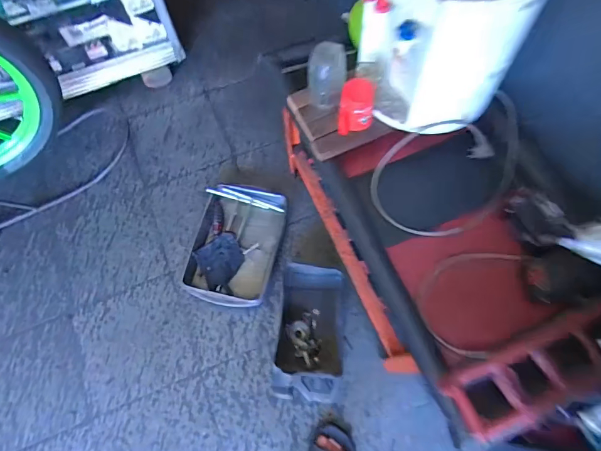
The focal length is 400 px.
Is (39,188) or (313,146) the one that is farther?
(39,188)

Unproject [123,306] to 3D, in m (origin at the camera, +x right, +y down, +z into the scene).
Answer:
(-0.502, 0.229, 1.144)

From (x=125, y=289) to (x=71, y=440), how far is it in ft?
1.281

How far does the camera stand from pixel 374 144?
87.5cm

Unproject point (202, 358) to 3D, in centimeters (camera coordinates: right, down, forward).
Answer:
(-26.4, 35.8, 108.2)

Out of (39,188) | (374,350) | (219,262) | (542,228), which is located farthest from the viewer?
(39,188)

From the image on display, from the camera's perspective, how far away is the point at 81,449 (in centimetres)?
100.8

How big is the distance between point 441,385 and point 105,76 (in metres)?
1.380

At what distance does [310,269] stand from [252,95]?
26.34 inches

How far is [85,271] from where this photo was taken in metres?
1.187

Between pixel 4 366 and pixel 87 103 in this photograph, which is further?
pixel 87 103

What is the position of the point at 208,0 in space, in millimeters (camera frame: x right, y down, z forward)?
(-306, -746, 1339)

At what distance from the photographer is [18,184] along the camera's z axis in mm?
1234

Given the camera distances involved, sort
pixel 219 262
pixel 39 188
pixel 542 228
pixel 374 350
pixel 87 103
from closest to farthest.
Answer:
1. pixel 542 228
2. pixel 374 350
3. pixel 219 262
4. pixel 39 188
5. pixel 87 103

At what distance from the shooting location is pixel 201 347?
3.583 ft

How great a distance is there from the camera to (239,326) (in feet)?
3.617

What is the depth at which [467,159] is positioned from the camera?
0.890m

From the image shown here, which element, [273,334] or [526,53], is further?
[273,334]

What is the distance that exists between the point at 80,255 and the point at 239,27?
0.964 m

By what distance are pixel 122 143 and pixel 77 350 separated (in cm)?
66.3

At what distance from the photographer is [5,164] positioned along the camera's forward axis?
1168 mm

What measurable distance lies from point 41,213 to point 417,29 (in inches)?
46.98

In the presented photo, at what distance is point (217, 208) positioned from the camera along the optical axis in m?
1.214
